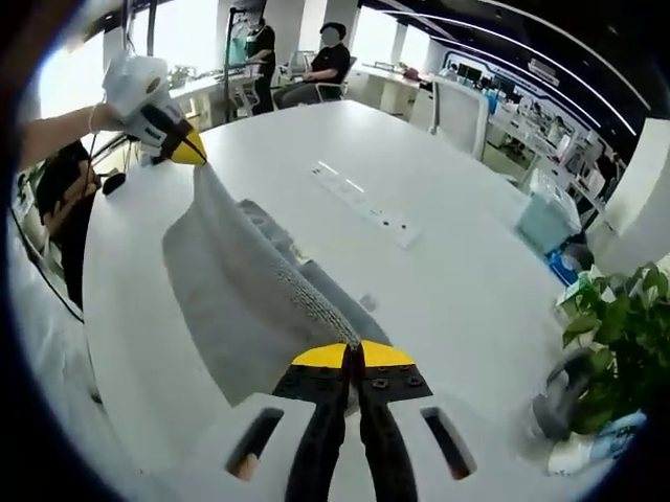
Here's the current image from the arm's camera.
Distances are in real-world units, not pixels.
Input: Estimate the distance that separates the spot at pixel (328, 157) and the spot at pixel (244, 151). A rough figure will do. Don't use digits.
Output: twenty-two centimetres
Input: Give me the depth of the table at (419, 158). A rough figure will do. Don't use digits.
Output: fifty-nine centimetres
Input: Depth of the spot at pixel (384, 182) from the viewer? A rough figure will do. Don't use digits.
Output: forty-seven centimetres
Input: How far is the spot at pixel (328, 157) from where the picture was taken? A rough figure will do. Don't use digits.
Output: fifty-one centimetres
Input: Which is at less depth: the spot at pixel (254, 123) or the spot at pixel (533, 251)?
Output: the spot at pixel (533, 251)
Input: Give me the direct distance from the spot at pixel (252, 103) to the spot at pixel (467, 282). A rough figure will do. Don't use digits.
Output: two hundred sixty-two centimetres
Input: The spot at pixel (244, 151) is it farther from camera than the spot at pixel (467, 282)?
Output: yes
